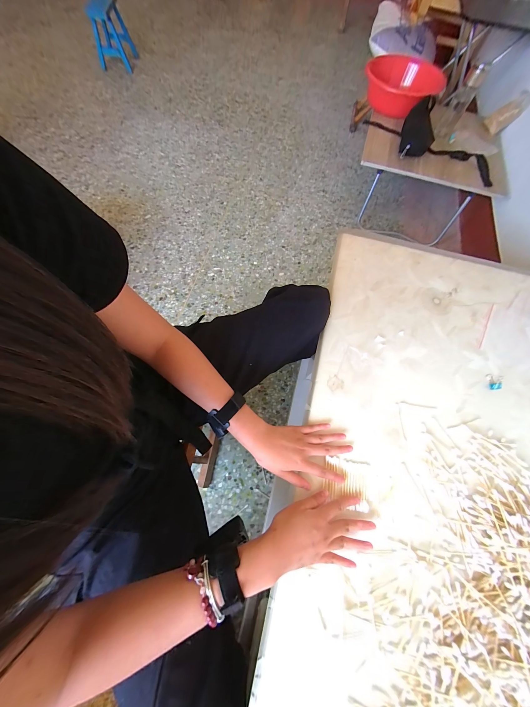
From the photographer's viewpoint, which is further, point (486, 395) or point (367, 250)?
point (367, 250)

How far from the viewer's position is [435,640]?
11.78 inches

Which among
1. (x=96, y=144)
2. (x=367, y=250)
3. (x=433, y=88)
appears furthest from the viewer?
(x=96, y=144)

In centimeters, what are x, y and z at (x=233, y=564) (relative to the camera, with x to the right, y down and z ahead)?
(-3.7, 24.7, 26.5)

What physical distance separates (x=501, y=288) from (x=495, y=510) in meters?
0.463

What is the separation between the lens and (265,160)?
1.311 metres

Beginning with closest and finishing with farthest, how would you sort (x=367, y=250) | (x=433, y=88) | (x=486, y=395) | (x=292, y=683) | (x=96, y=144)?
1. (x=292, y=683)
2. (x=486, y=395)
3. (x=367, y=250)
4. (x=433, y=88)
5. (x=96, y=144)

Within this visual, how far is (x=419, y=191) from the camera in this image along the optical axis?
118.6 cm

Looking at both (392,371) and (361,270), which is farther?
(361,270)

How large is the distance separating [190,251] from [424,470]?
1.095m

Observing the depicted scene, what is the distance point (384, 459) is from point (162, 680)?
16.11 inches

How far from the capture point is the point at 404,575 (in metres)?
0.330

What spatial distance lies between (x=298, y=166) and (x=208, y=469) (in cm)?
163.0

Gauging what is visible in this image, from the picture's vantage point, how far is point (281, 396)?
815 mm

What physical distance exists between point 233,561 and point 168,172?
63.71 inches

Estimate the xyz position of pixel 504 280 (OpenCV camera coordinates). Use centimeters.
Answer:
(55.5, -16.8, 52.4)

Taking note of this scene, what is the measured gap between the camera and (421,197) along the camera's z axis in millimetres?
1172

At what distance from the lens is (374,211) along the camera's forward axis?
1.200m

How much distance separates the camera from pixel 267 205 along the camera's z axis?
3.829 ft

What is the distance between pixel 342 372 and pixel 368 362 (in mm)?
59

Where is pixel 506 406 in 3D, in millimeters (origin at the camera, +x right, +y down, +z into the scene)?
(455, 100, 426)

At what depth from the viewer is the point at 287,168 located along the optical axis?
4.265 feet

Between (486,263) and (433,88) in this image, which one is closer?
(486,263)
